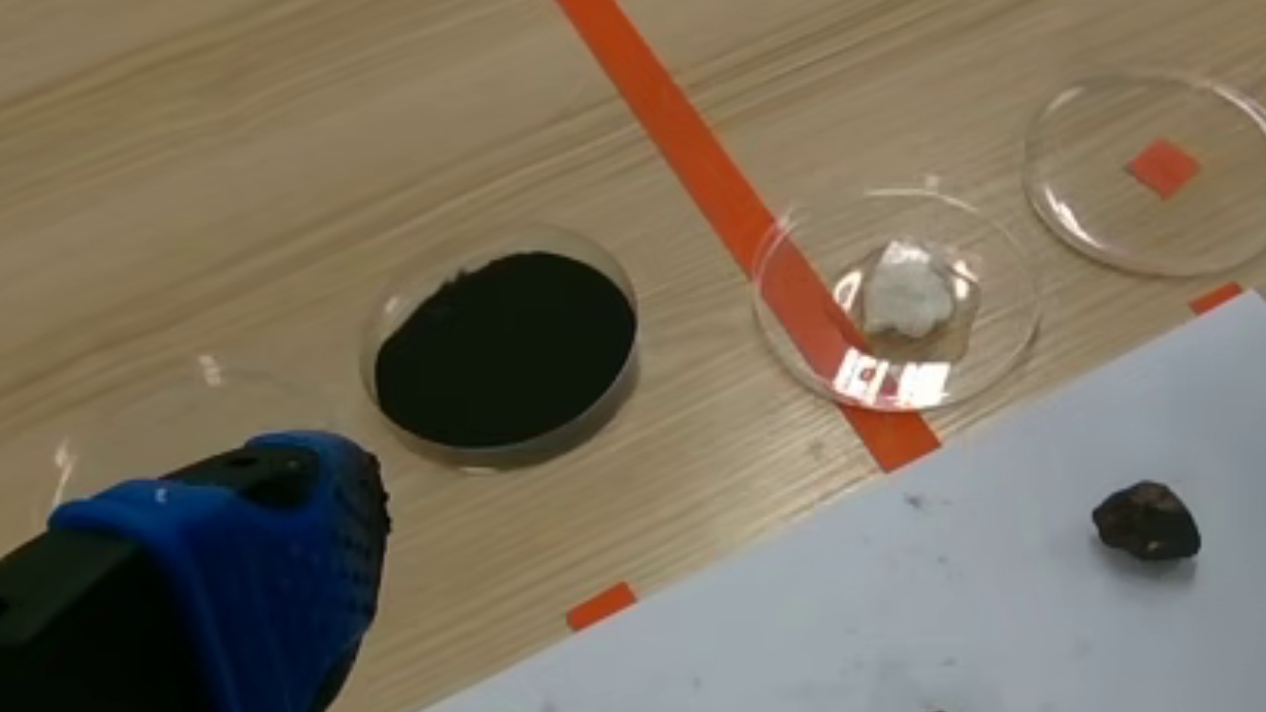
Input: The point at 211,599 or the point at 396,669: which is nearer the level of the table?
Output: It's the point at 396,669.
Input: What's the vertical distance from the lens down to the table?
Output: It's 311 millimetres up.
